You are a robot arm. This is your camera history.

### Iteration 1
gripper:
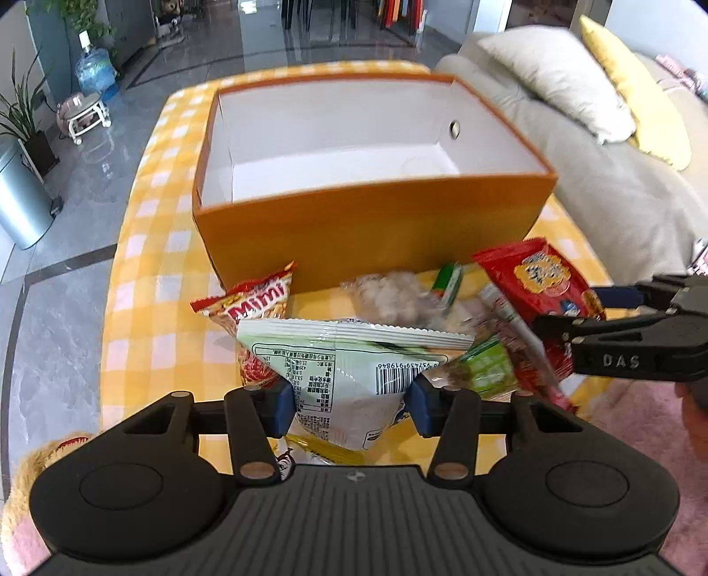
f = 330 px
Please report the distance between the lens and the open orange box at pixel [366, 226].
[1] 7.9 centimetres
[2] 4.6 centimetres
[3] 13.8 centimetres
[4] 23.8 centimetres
[4]

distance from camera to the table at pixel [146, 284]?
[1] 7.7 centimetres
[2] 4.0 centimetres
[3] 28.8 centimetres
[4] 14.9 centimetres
[3]


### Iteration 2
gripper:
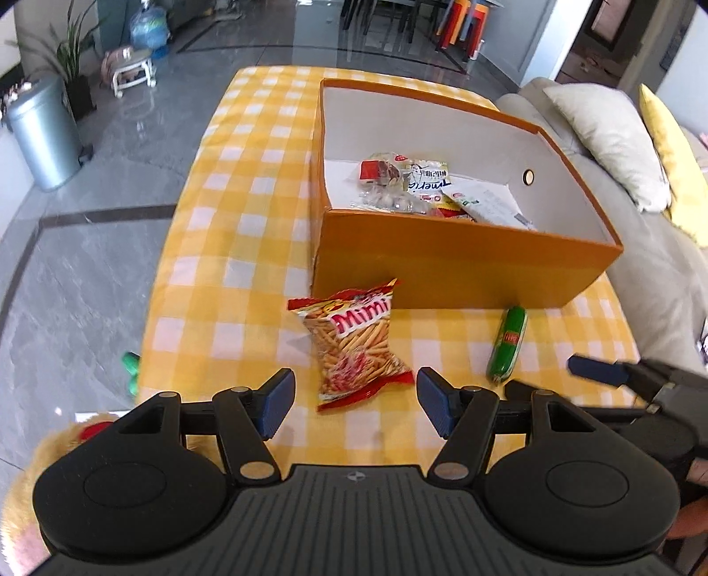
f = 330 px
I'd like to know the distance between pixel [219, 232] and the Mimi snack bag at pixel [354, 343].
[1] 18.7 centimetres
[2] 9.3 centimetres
[1]

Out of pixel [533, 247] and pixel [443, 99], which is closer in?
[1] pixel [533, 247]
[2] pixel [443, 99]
[1]


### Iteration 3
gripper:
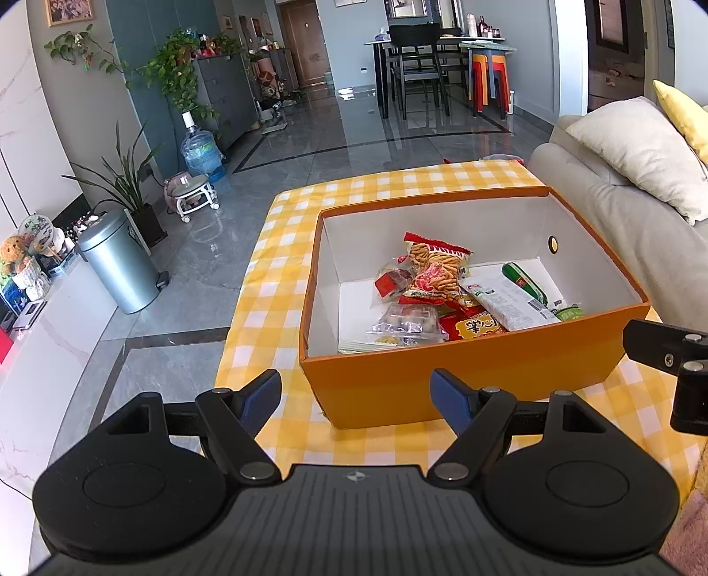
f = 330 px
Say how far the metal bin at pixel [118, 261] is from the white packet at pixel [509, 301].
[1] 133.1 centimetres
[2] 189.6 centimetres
[1]

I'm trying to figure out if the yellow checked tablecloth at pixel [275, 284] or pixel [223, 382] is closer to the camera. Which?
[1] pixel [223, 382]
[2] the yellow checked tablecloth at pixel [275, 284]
[1]

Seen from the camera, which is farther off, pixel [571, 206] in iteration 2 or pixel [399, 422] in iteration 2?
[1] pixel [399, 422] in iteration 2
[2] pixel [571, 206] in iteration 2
[2]

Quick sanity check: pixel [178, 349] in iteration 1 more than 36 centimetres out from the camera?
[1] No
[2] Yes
[1]

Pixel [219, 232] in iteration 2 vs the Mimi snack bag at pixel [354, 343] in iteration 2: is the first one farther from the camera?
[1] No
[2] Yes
[2]

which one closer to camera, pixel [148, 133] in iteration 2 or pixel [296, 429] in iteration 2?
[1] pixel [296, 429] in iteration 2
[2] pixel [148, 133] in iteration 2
[1]

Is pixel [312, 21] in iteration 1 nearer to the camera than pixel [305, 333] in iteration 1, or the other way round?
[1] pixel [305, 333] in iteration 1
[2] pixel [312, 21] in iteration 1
[1]

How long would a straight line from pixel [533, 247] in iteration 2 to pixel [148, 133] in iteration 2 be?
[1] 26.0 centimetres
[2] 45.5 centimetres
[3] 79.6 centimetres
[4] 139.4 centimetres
[4]

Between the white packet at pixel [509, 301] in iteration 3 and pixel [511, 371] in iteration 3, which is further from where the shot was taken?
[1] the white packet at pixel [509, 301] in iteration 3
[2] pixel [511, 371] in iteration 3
[1]

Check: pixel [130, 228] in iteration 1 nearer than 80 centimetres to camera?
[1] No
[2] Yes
[2]

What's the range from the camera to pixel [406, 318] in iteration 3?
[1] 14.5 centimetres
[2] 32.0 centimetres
[2]

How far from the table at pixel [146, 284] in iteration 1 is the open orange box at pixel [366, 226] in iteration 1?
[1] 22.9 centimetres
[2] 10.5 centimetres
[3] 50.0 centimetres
[1]

